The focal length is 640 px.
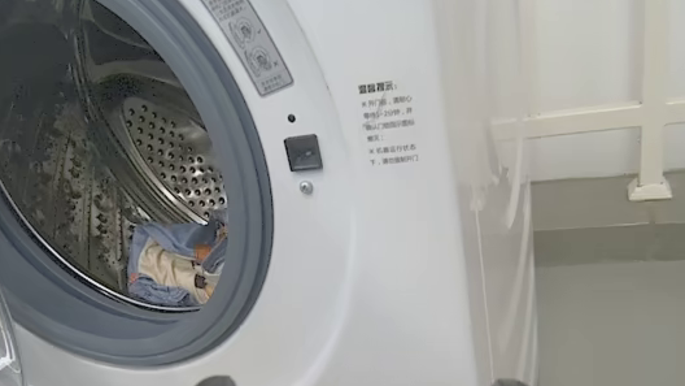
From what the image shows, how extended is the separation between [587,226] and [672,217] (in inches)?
5.21

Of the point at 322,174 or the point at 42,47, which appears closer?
the point at 322,174

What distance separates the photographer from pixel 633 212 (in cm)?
103.9

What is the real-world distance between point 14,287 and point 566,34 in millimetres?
910

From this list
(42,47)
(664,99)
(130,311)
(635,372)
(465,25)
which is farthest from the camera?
(664,99)

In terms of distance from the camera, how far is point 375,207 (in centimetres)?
37.4

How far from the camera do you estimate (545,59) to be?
1096 millimetres

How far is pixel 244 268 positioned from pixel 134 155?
381 millimetres

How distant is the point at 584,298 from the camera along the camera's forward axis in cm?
96.9

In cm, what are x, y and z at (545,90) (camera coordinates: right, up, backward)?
(34.5, 17.2, -111.2)

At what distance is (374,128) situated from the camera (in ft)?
1.168

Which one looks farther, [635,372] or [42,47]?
[635,372]

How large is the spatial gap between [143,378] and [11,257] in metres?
0.163

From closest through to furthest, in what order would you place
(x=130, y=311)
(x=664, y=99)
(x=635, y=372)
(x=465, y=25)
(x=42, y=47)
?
1. (x=465, y=25)
2. (x=130, y=311)
3. (x=42, y=47)
4. (x=635, y=372)
5. (x=664, y=99)

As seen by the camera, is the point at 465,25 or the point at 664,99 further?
the point at 664,99

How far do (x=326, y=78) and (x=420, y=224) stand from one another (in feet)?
0.319

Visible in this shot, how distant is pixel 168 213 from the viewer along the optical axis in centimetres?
77.5

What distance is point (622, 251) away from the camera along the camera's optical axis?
1028 mm

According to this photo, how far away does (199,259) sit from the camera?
1.945 feet

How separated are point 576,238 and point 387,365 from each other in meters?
0.726

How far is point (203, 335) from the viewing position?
0.477 m

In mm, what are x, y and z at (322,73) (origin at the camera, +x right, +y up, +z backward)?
(-12, 65, -363)

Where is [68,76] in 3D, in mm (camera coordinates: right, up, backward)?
(-302, 126, -712)
